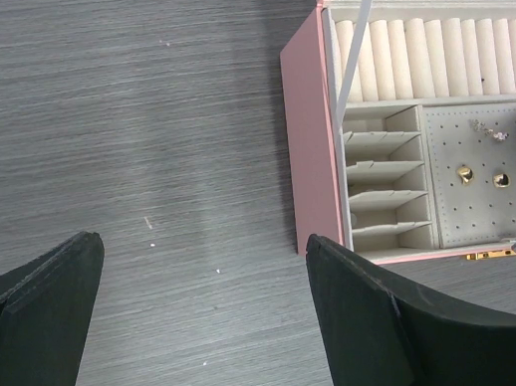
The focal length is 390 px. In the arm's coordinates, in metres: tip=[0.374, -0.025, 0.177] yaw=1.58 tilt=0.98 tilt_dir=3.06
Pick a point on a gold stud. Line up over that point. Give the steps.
Gold stud: at (464, 172)
Going straight down, the gripper lands at: (178, 237)
Offset right in the image ≈ 0.186 m
Offset up in the image ≈ 0.043 m
Image right, in the arm's axes = (cos(yaw), sin(yaw)) = (cos(1.58), sin(1.58)) = (-0.009, 1.000)
Image up, in the arm's axes = (-sin(yaw), cos(yaw)) = (-1.000, -0.009)
Move = offset right × image right + offset up × image up = 0.186 × (-0.009, 1.000) + 0.043 × (-1.000, -0.009) = (-0.045, 0.186) m
New position = tip + move = (0.374, -0.025) + (-0.045, 0.186) = (0.329, 0.161) m
Distance to move = √((-0.045)² + 0.186²) = 0.191 m
Lined up to begin with (within 0.02 m)? 0.191 ≥ 0.02, so no
